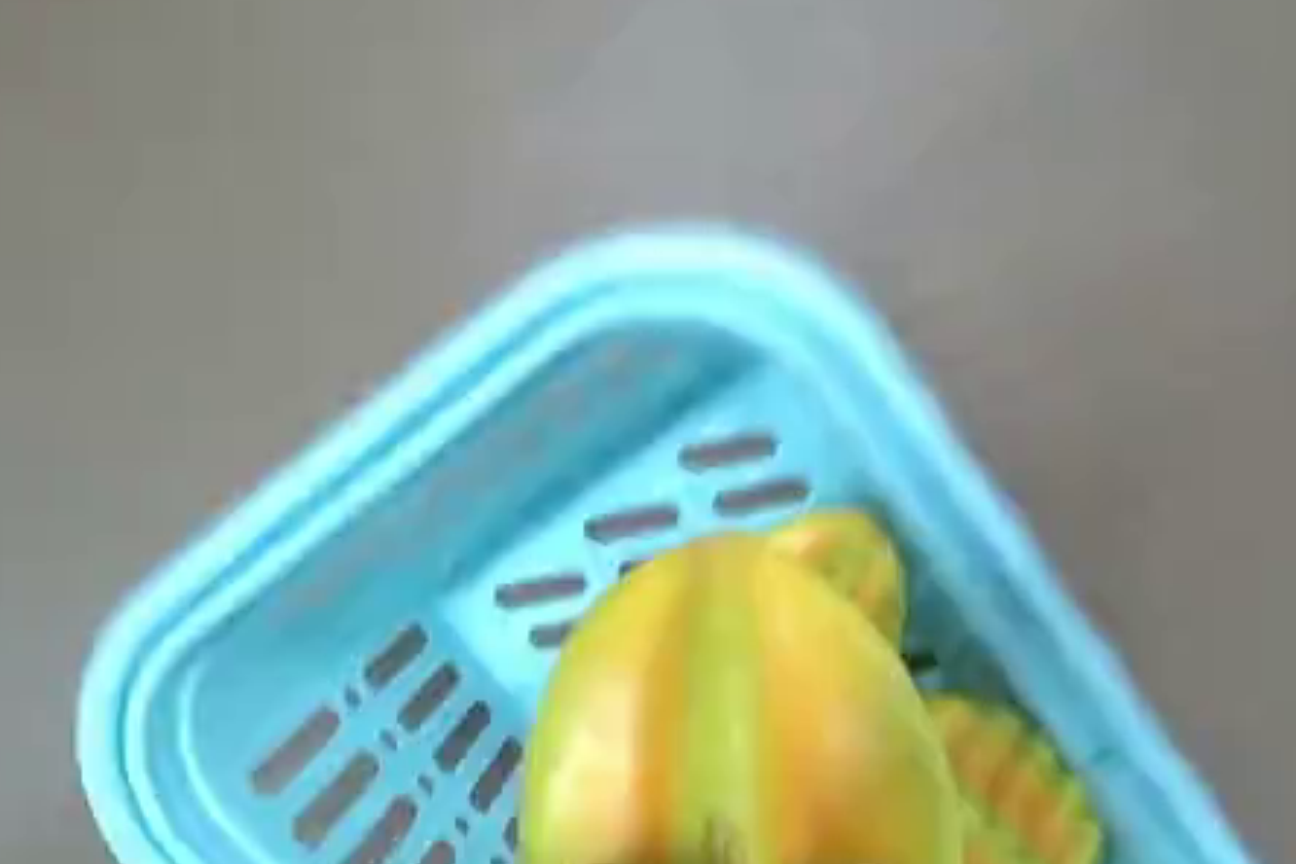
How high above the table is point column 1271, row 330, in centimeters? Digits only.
0.0
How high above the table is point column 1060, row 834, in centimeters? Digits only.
5.1
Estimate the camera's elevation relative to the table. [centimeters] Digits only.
43.6
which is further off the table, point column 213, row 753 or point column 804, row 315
point column 804, row 315
